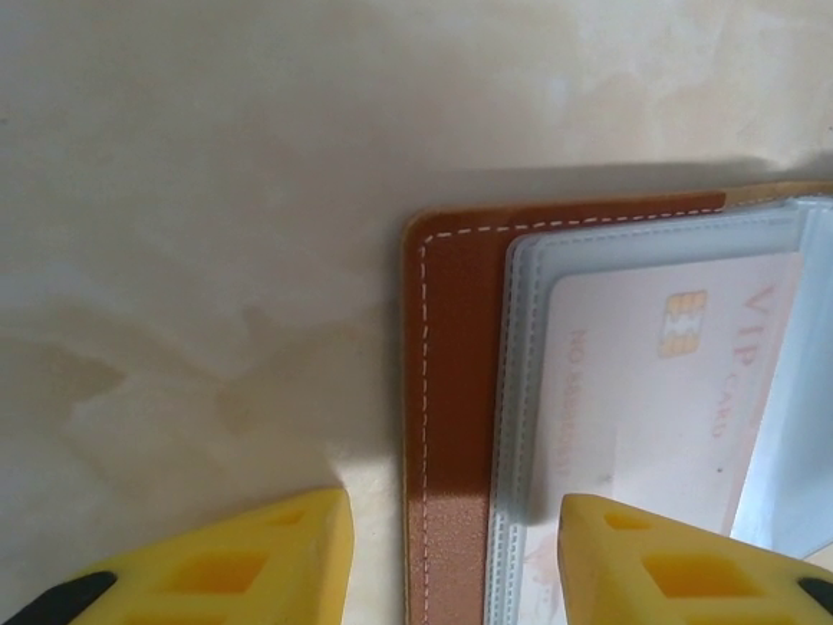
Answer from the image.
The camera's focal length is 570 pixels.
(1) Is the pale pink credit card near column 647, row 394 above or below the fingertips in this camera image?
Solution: Above.
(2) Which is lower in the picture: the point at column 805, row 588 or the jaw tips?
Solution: The point at column 805, row 588.
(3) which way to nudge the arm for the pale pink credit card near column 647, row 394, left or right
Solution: Right.
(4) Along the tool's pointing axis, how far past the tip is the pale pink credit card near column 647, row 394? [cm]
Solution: Around 1.3 centimetres.
